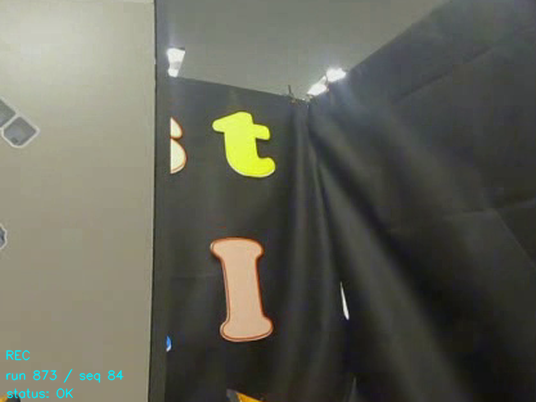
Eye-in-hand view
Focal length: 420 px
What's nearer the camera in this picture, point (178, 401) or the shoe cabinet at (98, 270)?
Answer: the shoe cabinet at (98, 270)
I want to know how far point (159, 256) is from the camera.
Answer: about 37.7 cm
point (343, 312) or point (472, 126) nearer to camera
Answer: point (472, 126)
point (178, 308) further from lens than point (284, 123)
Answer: no
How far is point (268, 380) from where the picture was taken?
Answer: about 107.8 cm
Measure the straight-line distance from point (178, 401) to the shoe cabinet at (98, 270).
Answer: about 80.1 cm
